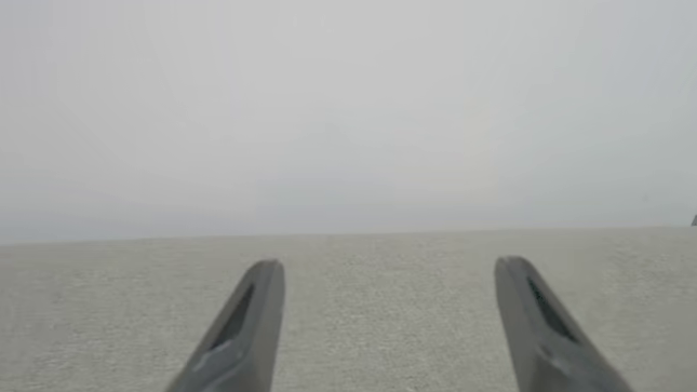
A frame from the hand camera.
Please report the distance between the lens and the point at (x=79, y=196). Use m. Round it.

Around 0.50 metres

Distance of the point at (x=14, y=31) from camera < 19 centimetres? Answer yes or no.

No

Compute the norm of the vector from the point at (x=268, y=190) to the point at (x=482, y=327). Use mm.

Around 295 millimetres

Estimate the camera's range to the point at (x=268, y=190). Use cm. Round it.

Around 54 centimetres

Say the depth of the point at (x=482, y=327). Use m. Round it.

Around 0.31 metres

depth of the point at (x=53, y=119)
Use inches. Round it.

Around 18 inches

